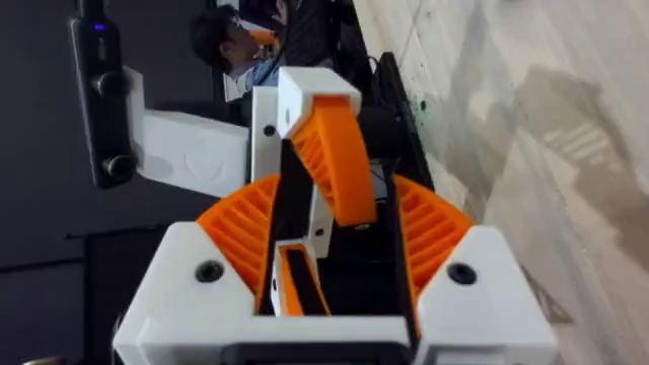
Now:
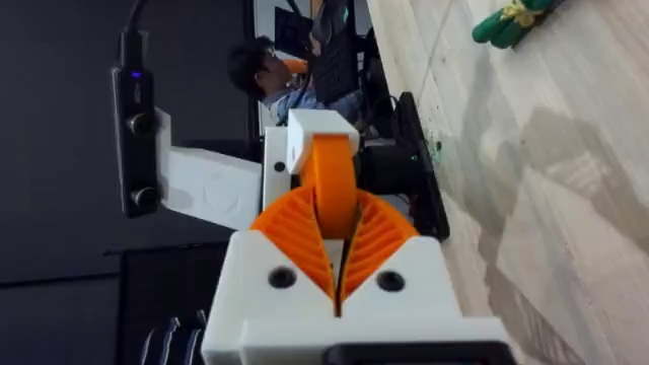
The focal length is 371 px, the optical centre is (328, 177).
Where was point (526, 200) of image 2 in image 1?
[519, 159]
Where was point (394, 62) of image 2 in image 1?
[374, 20]
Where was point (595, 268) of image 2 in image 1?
[592, 225]
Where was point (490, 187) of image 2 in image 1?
[479, 147]
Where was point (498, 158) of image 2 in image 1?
[489, 119]
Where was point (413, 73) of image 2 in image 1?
[394, 31]
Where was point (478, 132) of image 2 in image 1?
[467, 91]
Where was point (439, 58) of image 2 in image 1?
[424, 12]
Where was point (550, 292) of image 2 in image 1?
[541, 251]
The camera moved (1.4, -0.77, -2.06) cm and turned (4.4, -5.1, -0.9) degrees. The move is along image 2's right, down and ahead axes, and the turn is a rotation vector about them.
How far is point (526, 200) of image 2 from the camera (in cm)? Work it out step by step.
Match in image 1: (519, 159)
Lens distortion: small
With the camera's turn undone = (519, 159) rotated by (-4.4, 5.1, 0.9) degrees = (563, 191)
Parallax in x = 563 - 526 = 37 px
Pixels from centre = 563 - 328 = 235 px
Depth = (focal length * move right - pixels from centre * move ahead) / parallax = (371 * 1.4 - 235 * (-2.06)) / 37 = (519.4 - (-484.1)) / 37 = 1003.5 / 37 = 27.1 cm
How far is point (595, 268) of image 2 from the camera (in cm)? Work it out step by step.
Match in image 1: (592, 225)
Lens distortion: small
With the camera's turn undone = (592, 225) rotated by (-4.4, 5.1, 0.9) degrees = (648, 264)
Parallax in x = 648 - 595 = 53 px
Pixels from centre = 648 - 328 = 320 px
Depth = (focal length * move right - pixels from centre * move ahead) / parallax = (371 * 1.4 - 320 * (-2.06)) / 53 = (519.4 - (-659.2)) / 53 = 1178.6 / 53 = 22.2 cm
